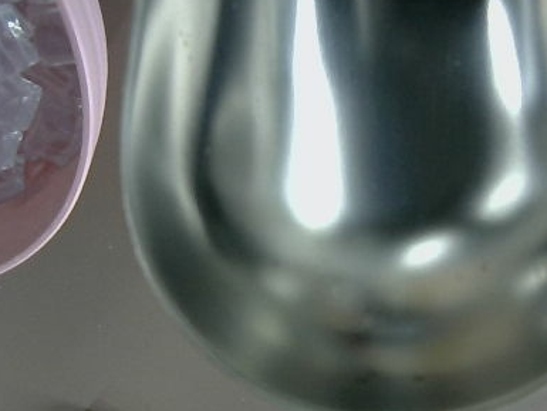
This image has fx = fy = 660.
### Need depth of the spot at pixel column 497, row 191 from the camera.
~116mm

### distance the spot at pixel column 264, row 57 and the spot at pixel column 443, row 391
~68mm

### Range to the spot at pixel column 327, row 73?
~120mm

